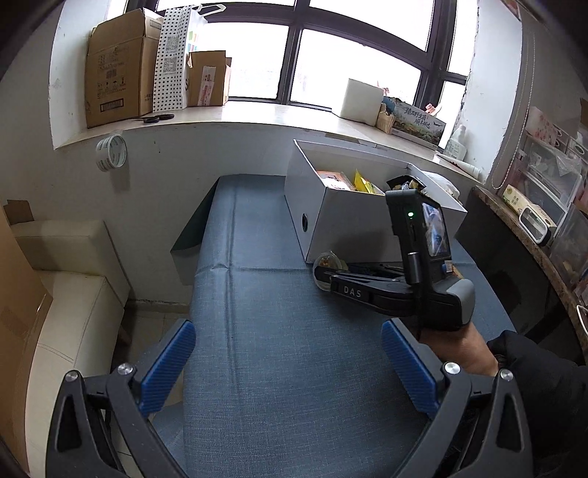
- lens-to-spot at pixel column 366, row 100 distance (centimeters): 70.8
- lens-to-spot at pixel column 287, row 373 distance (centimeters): 20.3
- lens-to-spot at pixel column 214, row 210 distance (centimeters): 39.0
